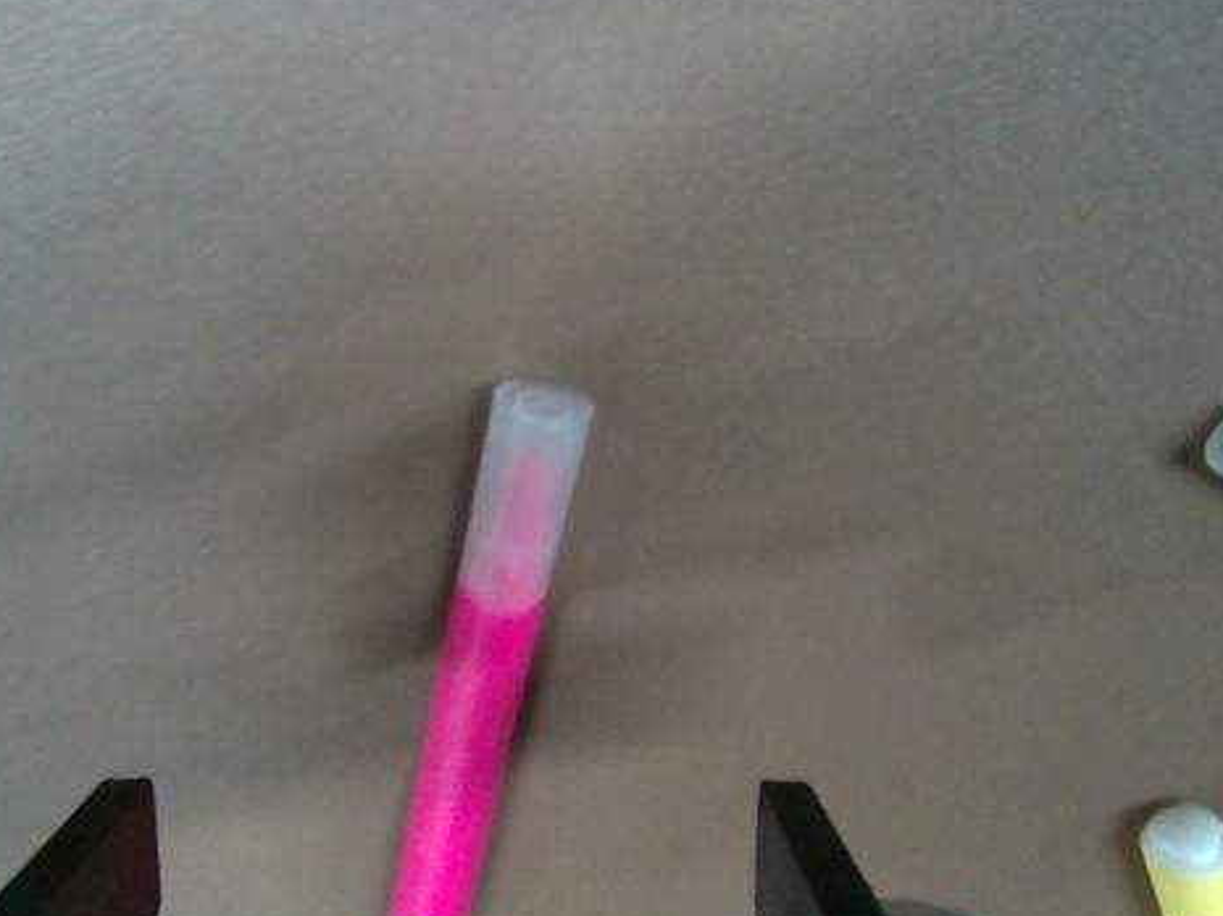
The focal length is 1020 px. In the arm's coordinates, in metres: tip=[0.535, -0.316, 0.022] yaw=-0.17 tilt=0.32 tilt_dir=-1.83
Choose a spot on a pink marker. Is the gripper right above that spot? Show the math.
Pink marker: pixel (540, 422)
Going straight down, the gripper lands at: (469, 730)
Error right in the picture ≈ 0.014 m
Error up in the picture ≈ 0.062 m
Picture right, in the arm's axes = (cos(yaw), sin(yaw)) = (cos(-0.17), sin(-0.17)) = (0.986, -0.169)
Picture up, in the arm's axes = (-sin(yaw), cos(yaw)) = (0.169, 0.986)
Move = error right × picture right + error up × picture up = 0.014 × (0.986, -0.169) + 0.062 × (0.169, 0.986) = (0.024, 0.059) m
Goal = tip + move = (0.535, -0.316) + (0.024, 0.059) = (0.559, -0.257) m
Distance to move = √(0.024² + 0.059²) = 0.064 m
Lined up (within 0.02 m)? 0.064 ≥ 0.02, so no
